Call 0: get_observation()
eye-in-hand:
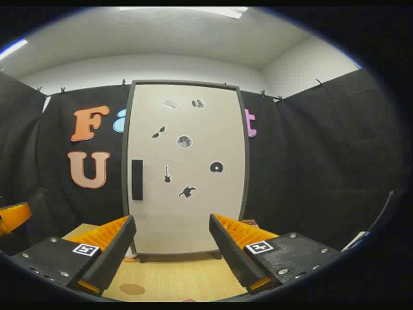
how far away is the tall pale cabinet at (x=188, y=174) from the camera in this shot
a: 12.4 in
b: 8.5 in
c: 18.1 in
c

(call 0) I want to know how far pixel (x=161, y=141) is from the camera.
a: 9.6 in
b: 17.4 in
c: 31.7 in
b

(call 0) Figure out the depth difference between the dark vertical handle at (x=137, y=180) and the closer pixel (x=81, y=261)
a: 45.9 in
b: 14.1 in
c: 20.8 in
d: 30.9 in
b

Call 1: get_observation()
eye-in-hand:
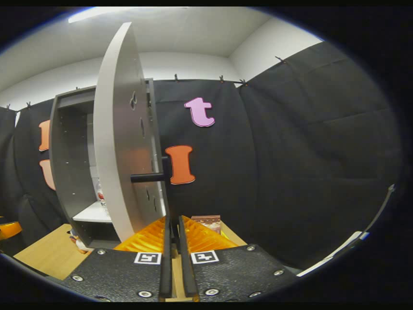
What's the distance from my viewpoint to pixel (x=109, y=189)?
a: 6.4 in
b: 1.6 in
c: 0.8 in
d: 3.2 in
d

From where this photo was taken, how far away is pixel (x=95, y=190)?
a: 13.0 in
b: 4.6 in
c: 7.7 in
a

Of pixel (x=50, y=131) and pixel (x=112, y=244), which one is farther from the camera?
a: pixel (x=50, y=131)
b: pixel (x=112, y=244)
b

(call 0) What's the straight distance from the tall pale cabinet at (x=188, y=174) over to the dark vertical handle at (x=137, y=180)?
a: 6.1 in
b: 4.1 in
a

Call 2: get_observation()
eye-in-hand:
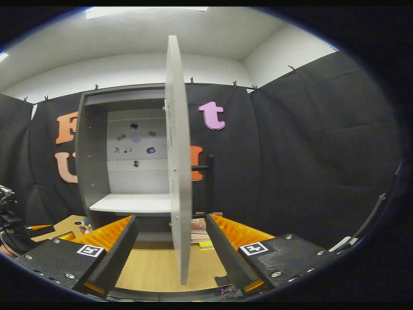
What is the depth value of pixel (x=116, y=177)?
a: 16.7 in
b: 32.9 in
a

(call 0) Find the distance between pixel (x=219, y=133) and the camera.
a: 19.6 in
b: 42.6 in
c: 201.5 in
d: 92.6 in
a

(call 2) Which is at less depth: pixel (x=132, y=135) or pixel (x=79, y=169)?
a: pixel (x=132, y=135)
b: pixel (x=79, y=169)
b

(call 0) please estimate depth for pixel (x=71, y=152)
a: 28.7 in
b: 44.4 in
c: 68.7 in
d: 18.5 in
a

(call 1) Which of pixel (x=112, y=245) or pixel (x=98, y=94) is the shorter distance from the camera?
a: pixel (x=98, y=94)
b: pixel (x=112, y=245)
a

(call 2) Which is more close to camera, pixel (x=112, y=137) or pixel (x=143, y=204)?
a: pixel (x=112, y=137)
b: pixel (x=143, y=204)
b

